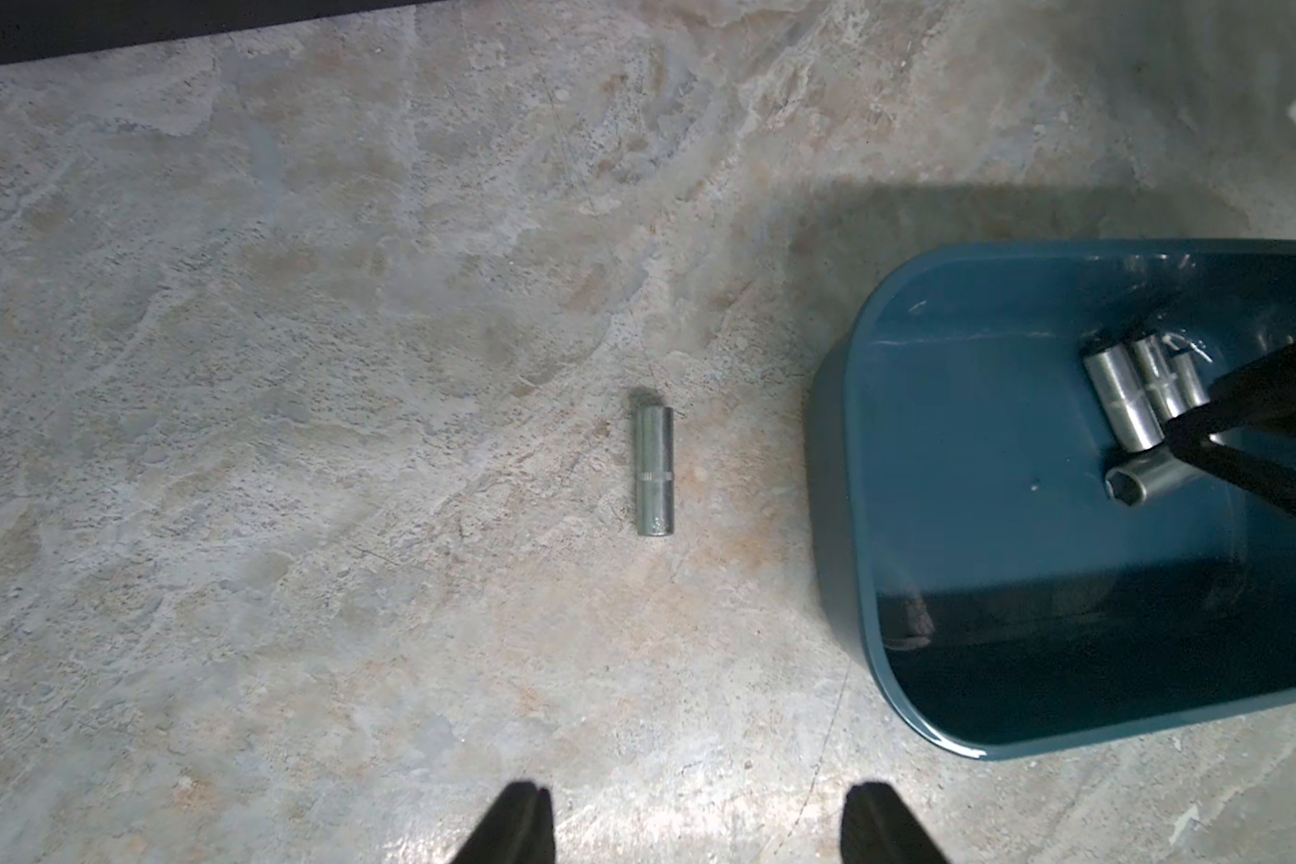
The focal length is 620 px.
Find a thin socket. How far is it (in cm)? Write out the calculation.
Pixel: (1110, 371)
Edges: (1102, 350), (1145, 449)
Apparent size = √((1145 − 1102)² + (449 − 350)²) = 108 px
Actual size ≈ 4.7 cm
Distance = focal length × actual size / apparent size = 620 × 4.7 / 108 = 27.0 cm
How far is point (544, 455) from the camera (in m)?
0.244
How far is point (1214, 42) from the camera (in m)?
0.323
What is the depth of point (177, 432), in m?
0.219
